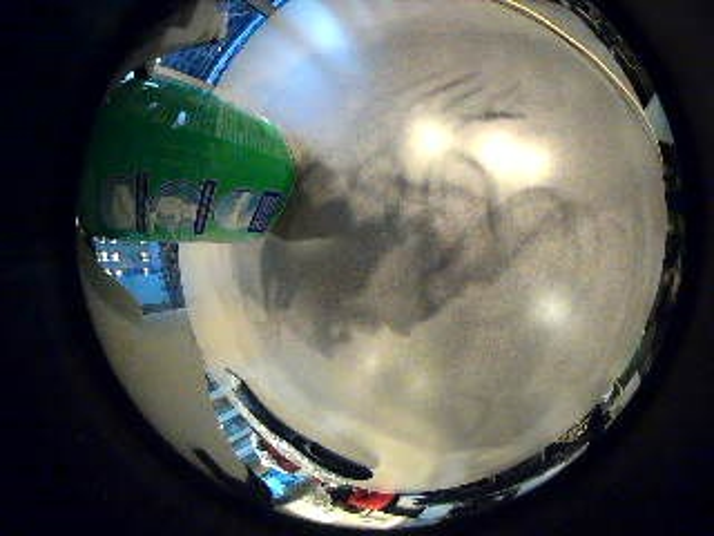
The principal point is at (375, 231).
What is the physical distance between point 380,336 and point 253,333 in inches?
5.42

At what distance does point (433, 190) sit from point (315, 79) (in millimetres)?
138

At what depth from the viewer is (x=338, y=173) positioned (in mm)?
89

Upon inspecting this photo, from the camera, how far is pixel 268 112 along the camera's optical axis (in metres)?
0.129

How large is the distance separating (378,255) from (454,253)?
0.112 ft

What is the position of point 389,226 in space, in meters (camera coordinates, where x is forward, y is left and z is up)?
(0.077, -0.005, -0.001)

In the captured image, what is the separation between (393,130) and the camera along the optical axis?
7.9 centimetres

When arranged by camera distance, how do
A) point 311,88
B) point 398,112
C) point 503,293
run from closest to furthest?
1. point 503,293
2. point 398,112
3. point 311,88

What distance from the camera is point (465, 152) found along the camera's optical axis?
0.066 m

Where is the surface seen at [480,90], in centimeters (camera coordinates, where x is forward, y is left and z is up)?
(6.3, -5.3, 7.0)

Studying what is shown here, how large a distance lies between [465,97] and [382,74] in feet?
0.180

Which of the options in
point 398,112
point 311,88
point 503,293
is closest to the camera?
point 503,293

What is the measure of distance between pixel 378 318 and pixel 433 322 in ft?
0.088

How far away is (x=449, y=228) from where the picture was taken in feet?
0.222

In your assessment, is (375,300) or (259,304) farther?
(259,304)

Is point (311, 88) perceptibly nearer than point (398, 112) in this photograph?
No

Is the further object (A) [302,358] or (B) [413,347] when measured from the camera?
(A) [302,358]

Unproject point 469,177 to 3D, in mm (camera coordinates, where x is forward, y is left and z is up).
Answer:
(65, -39, 20)

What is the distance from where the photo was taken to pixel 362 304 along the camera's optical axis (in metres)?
0.080

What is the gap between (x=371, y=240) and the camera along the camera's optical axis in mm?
80

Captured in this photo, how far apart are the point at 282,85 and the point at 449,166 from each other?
190 millimetres

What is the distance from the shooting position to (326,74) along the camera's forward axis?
0.103m

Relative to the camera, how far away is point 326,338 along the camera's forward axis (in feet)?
0.285
